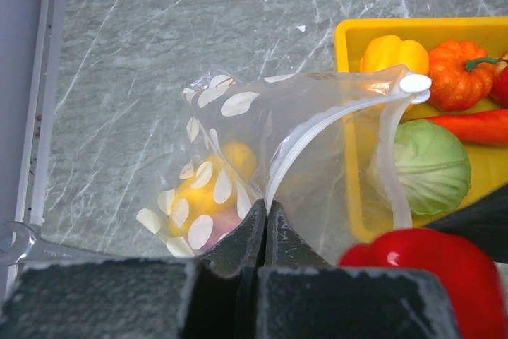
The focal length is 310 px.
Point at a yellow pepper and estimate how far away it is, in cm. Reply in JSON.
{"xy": [391, 51], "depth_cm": 32.4}
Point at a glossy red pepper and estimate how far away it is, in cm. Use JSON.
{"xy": [437, 252], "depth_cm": 13.2}
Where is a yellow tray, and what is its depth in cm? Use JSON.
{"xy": [499, 164], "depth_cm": 36.4}
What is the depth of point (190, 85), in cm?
38.8
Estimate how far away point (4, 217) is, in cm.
35.7
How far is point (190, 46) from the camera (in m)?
0.402
